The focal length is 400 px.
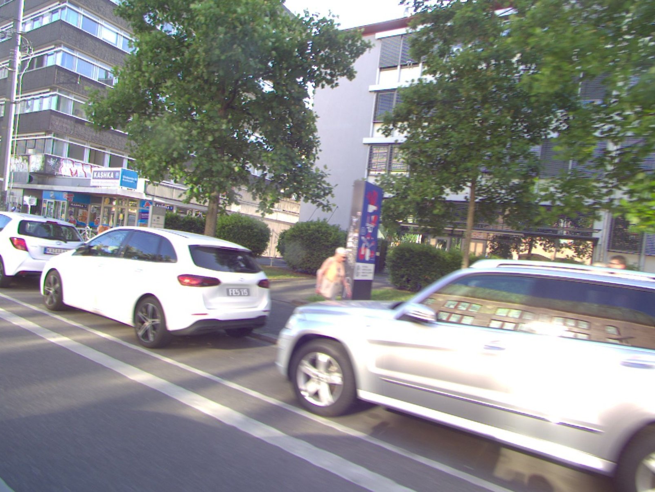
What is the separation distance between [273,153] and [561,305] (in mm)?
10614

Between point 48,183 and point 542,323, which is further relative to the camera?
point 48,183

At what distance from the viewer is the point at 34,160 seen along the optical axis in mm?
29793

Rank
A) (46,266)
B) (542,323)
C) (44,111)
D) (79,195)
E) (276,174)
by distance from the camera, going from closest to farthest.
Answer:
(542,323)
(46,266)
(276,174)
(79,195)
(44,111)

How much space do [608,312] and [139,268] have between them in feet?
17.6

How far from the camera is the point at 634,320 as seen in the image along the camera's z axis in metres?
2.78

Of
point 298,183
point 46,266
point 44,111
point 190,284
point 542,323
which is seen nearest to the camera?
point 542,323

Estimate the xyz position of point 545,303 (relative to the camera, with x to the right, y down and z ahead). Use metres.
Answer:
(1.67, 0.42, 3.02)

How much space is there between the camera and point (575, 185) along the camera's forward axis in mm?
9010

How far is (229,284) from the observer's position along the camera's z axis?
5.59 meters

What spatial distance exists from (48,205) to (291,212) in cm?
1695

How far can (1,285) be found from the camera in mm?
8238

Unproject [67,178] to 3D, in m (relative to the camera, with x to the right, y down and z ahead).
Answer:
(-17.68, -4.42, 28.30)

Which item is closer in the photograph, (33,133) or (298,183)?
(298,183)

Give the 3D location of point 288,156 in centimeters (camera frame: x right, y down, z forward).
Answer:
(-121, -269, 1286)

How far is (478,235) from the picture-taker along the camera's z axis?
1900cm

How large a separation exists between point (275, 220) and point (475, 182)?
76.3ft

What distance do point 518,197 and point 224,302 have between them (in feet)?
31.6

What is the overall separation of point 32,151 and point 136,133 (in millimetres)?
28713

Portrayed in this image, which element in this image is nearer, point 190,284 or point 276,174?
point 190,284

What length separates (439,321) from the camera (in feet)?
11.0

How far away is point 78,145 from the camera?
30.9 meters

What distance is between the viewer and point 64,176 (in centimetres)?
2994
